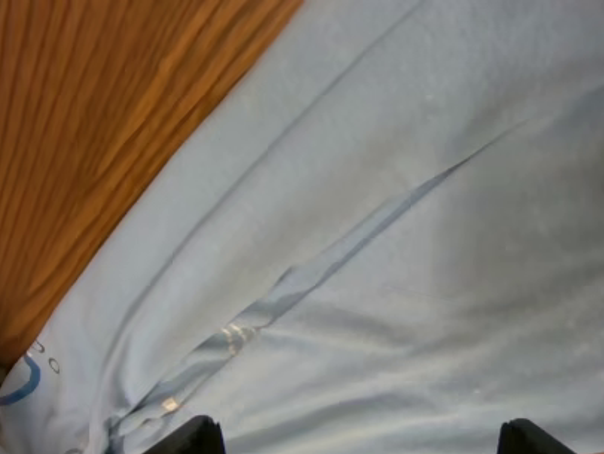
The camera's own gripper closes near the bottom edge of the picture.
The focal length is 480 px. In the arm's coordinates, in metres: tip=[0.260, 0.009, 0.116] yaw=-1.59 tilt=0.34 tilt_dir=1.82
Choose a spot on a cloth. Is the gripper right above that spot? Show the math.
Cloth: at (484, 225)
Going straight down, the gripper lands at: (458, 210)
Error right in the picture ≈ 0.011 m
Error up in the picture ≈ -0.005 m
Picture right, in the arm's axes = (cos(yaw), sin(yaw)) = (cos(-1.59), sin(-1.59)) = (-0.019, -1.000)
Picture up, in the arm's axes = (-sin(yaw), cos(yaw)) = (1.000, -0.019)
Move = error right × picture right + error up × picture up = 0.011 × (-0.019, -1.000) + (-0.005) × (1.000, -0.019) = (-0.005, -0.011) m
Goal = tip + move = (0.260, 0.009) + (-0.005, -0.011) = (0.255, -0.002) m
Distance to move = √((-0.005)² + (-0.011)²) = 0.012 m
Lined up (within 0.02 m)? 0.012 < 0.02, so yes
